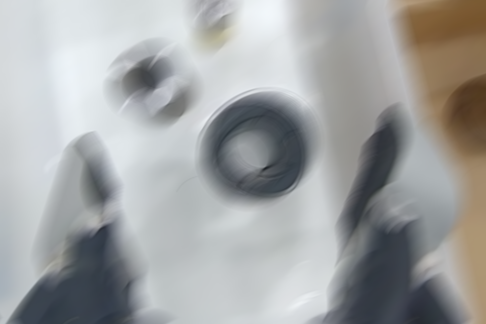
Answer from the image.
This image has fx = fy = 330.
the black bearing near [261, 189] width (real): 50 millimeters
